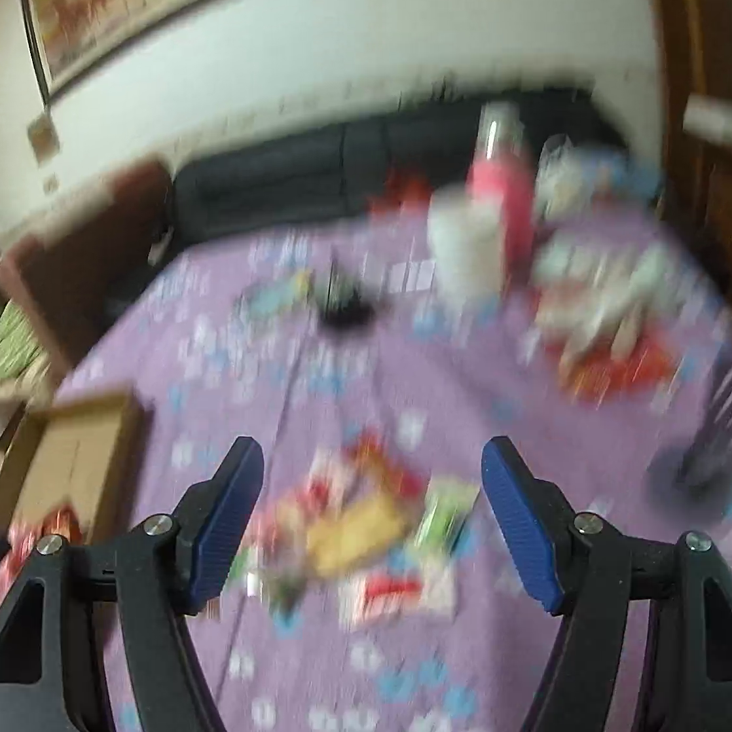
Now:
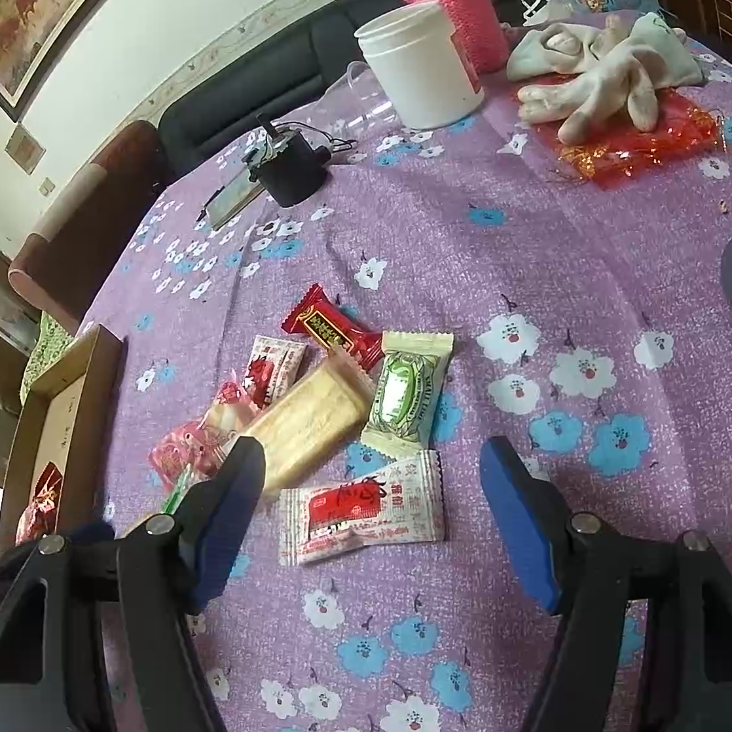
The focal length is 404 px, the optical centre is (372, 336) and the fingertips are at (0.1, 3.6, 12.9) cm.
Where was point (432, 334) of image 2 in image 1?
[461, 489]
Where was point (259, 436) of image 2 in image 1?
[320, 534]
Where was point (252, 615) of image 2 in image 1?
[305, 661]
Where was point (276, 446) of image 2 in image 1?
[334, 544]
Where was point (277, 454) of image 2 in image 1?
[335, 549]
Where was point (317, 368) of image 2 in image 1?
[368, 494]
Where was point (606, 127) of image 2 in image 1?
[595, 355]
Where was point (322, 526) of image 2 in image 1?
[376, 603]
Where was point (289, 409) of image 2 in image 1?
[345, 520]
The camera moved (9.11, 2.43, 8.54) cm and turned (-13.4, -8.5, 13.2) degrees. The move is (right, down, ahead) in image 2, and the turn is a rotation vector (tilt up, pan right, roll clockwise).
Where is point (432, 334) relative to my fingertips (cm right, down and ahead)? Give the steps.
Match in image 1: (461, 489)
Lens distortion: too large to triangulate
Depth ~ 18.0 cm
Right of the camera = (x - centre x) * depth / focal length = (432 - 372) * 18.0 / 404 = 2.7 cm
Down from the camera = (y - centre y) * depth / focal length = (334 - 336) * 18.0 / 404 = -0.1 cm
From the fingertips = (right, down, depth) - fingertips = (2.7, -0.1, 18.0) - (0.1, 3.6, 12.9) = (2.6, -3.7, 5.1) cm
If I closed now, would that point be between the fingertips? no
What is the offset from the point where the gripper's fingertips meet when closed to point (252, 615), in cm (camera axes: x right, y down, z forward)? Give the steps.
Match in image 1: (305, 661)
Lens distortion: too large to triangulate
Depth ~ 15.8 cm
Right of the camera ~ -5.9 cm
Down from the camera ~ 13.8 cm
From the fingertips = (right, down, depth) - fingertips = (-5.9, 13.8, 15.8) - (0.1, 3.6, 12.9) = (-6.0, 10.2, 2.9) cm
If I closed now, would that point be between the fingertips? no
